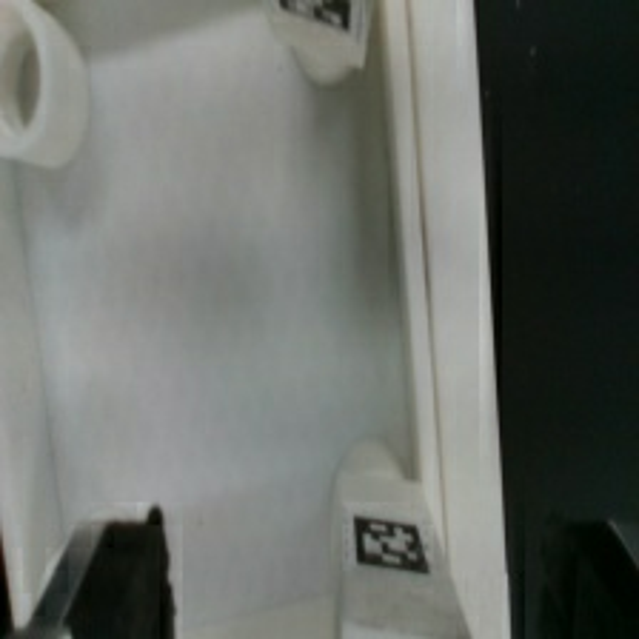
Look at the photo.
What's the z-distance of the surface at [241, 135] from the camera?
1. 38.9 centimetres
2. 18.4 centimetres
2. 18.4 centimetres
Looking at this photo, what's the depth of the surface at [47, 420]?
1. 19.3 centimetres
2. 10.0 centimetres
1. 19.3 centimetres
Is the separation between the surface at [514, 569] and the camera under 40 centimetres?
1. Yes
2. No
1. Yes
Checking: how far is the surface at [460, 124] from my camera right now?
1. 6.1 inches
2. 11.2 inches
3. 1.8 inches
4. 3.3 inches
1. 6.1 inches
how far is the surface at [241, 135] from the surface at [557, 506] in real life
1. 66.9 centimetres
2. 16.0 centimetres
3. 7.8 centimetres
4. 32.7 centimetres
2. 16.0 centimetres
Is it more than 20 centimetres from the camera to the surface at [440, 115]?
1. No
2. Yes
1. No
